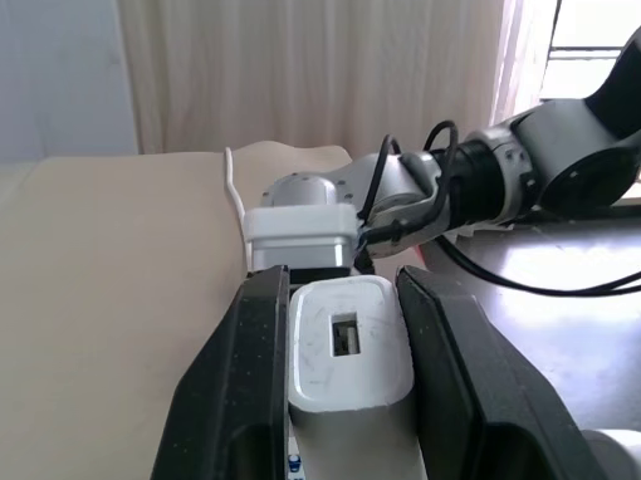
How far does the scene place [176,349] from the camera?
12.34 inches

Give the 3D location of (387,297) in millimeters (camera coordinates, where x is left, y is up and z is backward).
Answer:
(-12, -11, -92)

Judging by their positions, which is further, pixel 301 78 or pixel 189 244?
pixel 301 78

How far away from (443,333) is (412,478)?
0.031 m

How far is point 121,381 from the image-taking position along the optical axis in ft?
0.945

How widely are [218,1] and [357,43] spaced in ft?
1.306

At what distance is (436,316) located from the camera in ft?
0.248

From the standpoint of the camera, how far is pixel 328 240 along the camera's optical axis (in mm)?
196

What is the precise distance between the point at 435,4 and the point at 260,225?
1.442 m

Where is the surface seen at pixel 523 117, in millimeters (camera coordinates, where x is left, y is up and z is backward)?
(-135, 82, -339)

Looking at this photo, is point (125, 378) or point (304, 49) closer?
point (125, 378)

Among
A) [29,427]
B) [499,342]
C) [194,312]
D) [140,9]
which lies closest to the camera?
[499,342]

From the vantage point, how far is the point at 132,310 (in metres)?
0.350

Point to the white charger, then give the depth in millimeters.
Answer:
(350, 348), 84 millimeters

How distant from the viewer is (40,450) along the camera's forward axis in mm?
244

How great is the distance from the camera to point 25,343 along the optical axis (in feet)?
1.036

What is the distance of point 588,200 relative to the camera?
1.085 feet
